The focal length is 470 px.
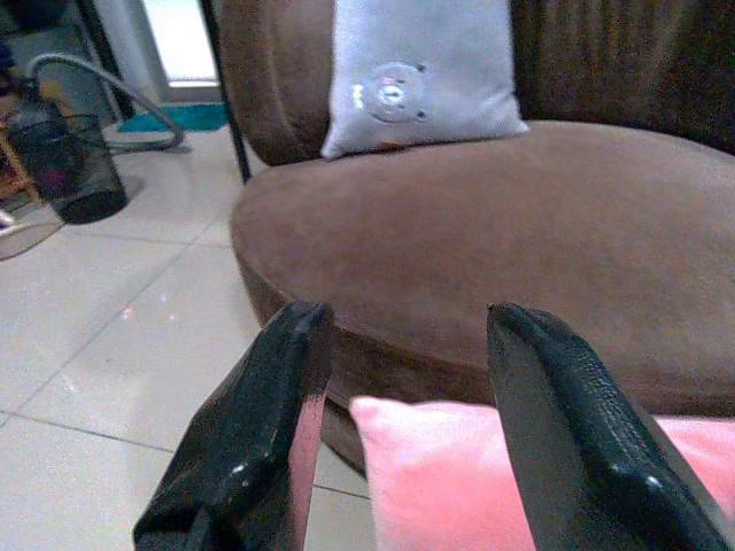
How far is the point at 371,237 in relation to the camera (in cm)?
45.4

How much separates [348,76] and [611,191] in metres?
0.335

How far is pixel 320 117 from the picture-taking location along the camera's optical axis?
2.036 ft

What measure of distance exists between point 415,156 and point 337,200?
12.7cm

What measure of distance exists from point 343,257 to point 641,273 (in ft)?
0.843

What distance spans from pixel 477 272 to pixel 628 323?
0.123 metres

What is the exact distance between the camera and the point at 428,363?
0.402 meters

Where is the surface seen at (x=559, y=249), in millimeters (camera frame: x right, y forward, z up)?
(163, 407, 24)

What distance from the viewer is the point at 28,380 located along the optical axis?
2.809 ft

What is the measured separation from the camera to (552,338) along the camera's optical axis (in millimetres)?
79

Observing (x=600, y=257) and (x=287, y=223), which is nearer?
(x=600, y=257)

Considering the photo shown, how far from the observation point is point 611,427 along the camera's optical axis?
0.200 ft

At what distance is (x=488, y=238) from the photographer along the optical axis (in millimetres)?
426

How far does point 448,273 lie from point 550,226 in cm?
10.9

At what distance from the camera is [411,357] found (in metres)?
0.408

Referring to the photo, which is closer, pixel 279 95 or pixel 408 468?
pixel 408 468

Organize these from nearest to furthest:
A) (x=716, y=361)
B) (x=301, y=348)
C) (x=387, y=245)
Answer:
1. (x=301, y=348)
2. (x=716, y=361)
3. (x=387, y=245)

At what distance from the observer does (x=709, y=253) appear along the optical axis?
1.306 ft

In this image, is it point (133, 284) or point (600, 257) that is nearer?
point (600, 257)

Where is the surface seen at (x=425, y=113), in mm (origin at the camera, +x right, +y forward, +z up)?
(65, 582, 205)

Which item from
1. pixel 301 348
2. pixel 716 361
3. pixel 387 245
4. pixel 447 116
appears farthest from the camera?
pixel 447 116

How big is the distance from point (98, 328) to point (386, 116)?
76.1cm

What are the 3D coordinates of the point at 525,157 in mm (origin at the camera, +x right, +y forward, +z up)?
(179, 549, 141)
